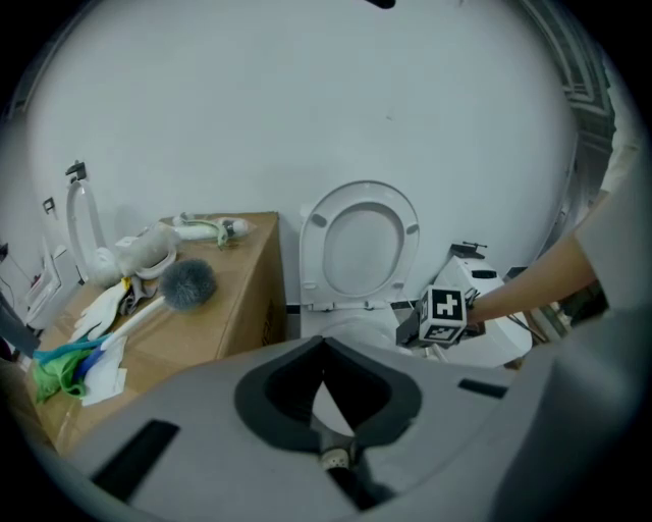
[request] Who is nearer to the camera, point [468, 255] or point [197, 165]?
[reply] point [197, 165]
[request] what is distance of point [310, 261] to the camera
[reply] 41.4 centimetres
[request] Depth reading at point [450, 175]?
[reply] 52.4 centimetres
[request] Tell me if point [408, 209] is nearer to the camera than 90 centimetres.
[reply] yes
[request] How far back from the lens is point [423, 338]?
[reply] 22.6 centimetres
